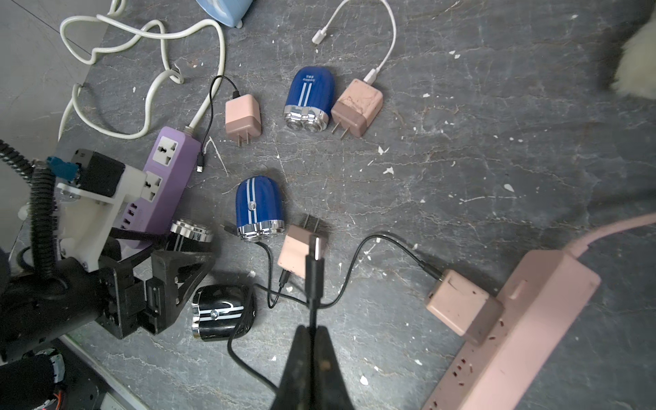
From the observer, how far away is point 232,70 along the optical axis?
1.123ft

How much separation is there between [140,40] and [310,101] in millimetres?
382

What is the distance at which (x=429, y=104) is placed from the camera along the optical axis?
10.12 inches

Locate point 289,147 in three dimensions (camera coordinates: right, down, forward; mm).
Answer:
(-34, -69, 296)

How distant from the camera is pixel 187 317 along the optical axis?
0.293 meters

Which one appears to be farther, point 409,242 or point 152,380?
point 152,380

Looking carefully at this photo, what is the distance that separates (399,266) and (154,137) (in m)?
0.397

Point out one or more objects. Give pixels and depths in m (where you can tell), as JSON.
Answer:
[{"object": "loose pink adapter", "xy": [298, 251], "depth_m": 0.241}, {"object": "black cable", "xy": [364, 241]}, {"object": "pink strip", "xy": [525, 330], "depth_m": 0.168}]

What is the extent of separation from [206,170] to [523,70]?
0.388 m

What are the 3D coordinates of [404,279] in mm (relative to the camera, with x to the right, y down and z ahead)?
(90, 71, 235)

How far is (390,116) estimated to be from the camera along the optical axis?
0.267m

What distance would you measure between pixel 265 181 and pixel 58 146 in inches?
17.93

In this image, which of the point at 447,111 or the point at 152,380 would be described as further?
the point at 152,380

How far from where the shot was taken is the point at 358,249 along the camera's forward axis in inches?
9.70

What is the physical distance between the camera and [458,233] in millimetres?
229

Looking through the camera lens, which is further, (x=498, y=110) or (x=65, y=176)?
(x=498, y=110)

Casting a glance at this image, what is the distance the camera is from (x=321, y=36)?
29.9 centimetres

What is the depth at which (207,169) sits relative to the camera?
12.76 inches
